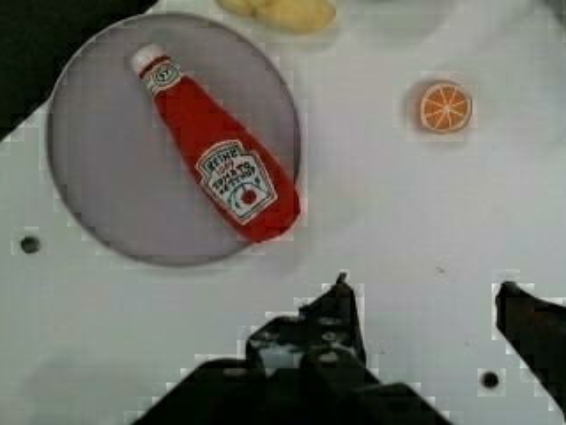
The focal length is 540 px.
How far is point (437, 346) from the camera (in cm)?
54.9
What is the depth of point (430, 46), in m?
0.556
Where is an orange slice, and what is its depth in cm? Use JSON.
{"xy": [444, 107], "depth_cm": 54.5}
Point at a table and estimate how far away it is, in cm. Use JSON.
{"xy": [435, 222], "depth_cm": 55.2}
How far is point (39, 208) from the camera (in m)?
0.546
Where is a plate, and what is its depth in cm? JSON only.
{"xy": [99, 177], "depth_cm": 52.7}
